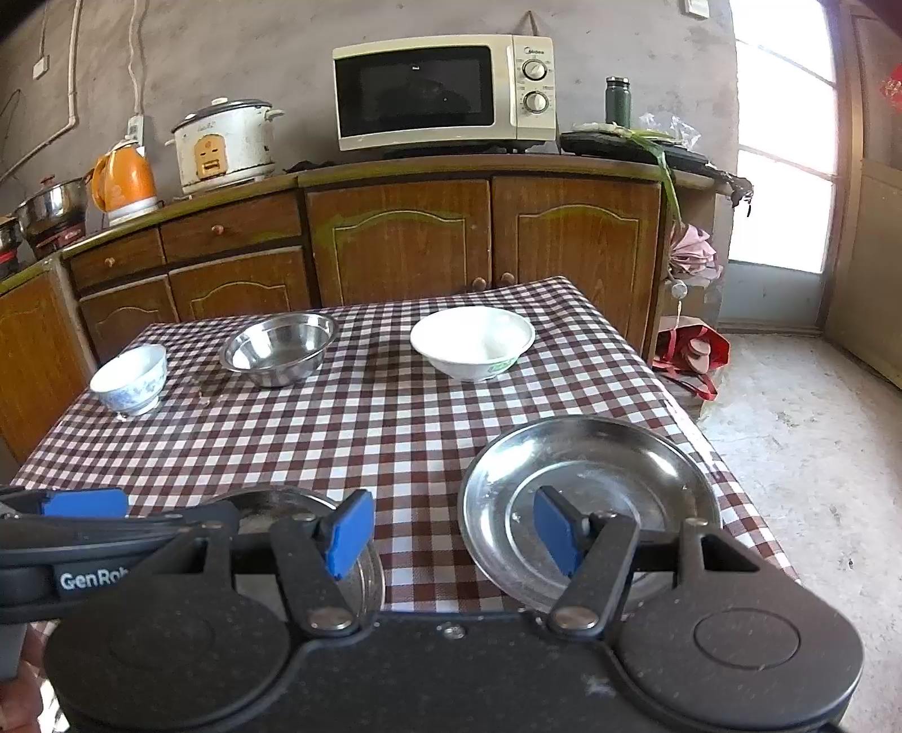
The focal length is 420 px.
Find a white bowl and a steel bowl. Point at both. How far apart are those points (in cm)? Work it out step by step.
White bowl: pixel (474, 342), depth ≈ 55.6 cm
Steel bowl: pixel (277, 352), depth ≈ 56.1 cm
Gap across the image ≈ 28.0 cm
Depth gap = 56.1 - 55.6 = 0.5 cm
Straight-line distance = √(gap across the image² + depth gap²) = √(28.0² + 0.5²) = 28.0 cm
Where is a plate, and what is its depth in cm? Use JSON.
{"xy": [606, 464], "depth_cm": 36.4}
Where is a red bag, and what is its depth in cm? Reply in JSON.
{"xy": [693, 349], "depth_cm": 108.5}
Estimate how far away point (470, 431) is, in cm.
42.7
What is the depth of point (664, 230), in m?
0.785
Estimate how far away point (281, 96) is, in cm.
97.9
